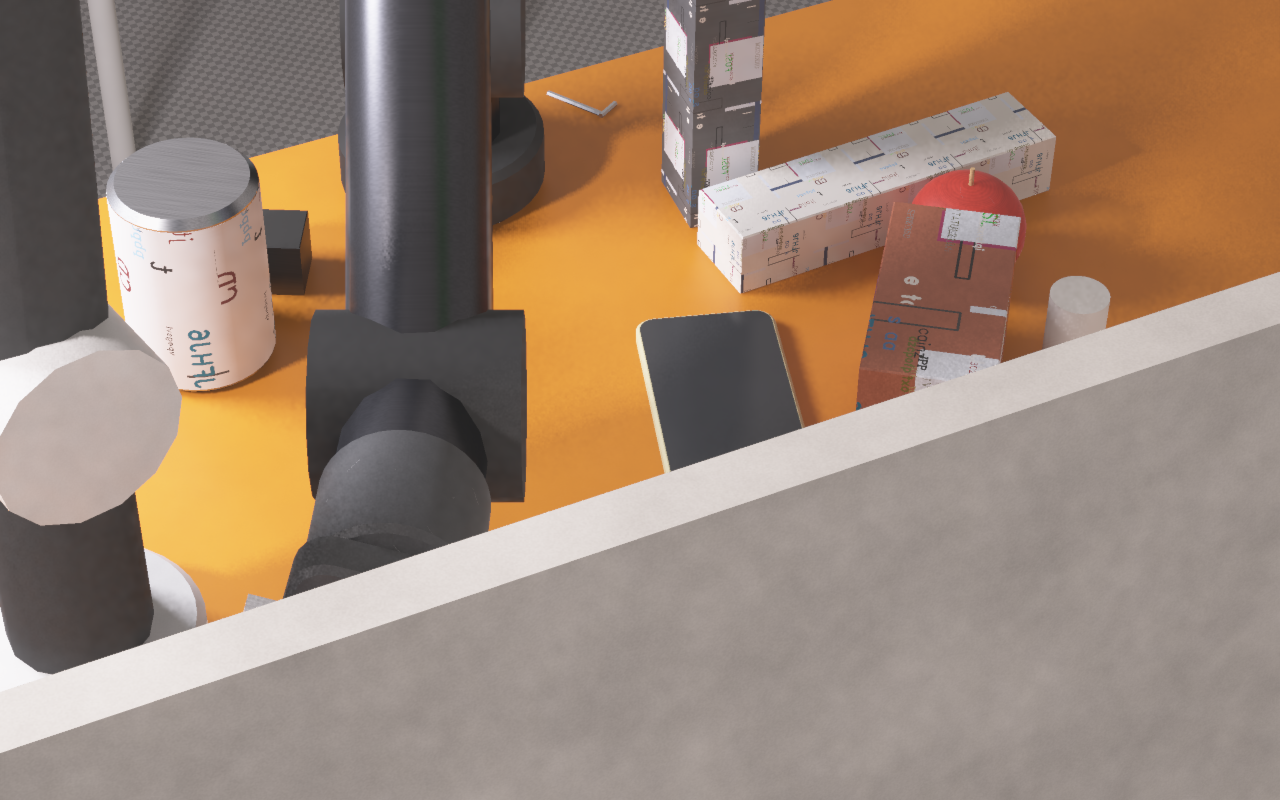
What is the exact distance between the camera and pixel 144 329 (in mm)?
1362

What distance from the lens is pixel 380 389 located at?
118.2 cm

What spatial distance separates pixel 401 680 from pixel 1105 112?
3.043 feet

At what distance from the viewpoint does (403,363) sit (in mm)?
1187

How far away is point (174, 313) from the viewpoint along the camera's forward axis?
1.34m

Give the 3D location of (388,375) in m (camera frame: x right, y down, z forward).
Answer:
(-0.108, -0.011, 1.185)

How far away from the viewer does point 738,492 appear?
75.9 cm

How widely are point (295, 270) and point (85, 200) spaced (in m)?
0.38

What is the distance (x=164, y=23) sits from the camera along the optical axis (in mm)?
3279

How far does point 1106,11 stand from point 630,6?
5.608 ft

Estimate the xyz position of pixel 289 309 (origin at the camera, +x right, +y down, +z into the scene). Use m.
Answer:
(-0.183, -0.047, 1.434)

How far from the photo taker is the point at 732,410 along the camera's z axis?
4.479 feet

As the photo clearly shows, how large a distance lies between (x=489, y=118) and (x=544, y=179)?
0.898 ft

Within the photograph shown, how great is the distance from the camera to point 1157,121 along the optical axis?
1.56m

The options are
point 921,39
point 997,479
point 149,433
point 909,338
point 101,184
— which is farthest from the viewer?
point 101,184

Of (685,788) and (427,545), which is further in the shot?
(427,545)

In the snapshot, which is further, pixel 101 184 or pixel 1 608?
pixel 101 184
